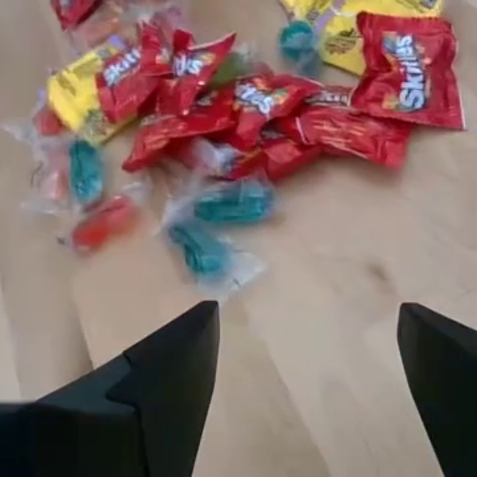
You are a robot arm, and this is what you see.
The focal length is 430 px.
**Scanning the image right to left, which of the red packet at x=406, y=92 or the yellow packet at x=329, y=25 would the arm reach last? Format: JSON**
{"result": "the yellow packet"}

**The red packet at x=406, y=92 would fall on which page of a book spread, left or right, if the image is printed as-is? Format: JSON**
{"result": "right"}

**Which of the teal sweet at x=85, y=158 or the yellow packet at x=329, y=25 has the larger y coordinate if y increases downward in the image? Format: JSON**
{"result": "the teal sweet"}

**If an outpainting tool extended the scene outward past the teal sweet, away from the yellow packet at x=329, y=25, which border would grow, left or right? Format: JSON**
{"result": "left"}

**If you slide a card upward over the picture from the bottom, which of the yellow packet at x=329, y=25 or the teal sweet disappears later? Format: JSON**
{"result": "the yellow packet"}

